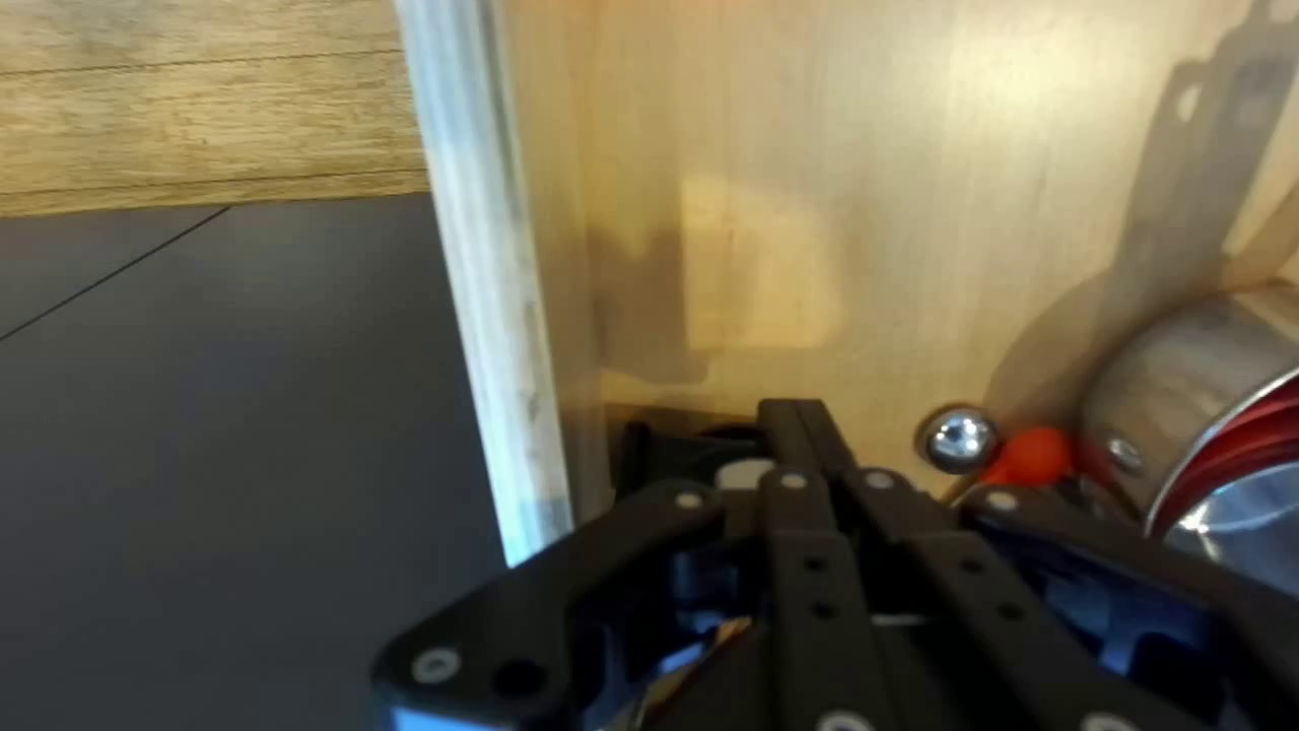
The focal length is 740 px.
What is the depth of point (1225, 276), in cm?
20.0
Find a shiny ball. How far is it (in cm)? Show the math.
Location: (958, 435)
Opposite edges: (927, 460), (991, 421)
Span in the image = sqrt((991 - 927)^2 + (460 - 421)^2) = 75 px
Real span: about 2.1 cm
Distance = focal length * real span / span in the image = 740 * 2.1 / 75 = 20.7 cm
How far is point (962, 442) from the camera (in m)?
0.217
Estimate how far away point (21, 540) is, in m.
0.352
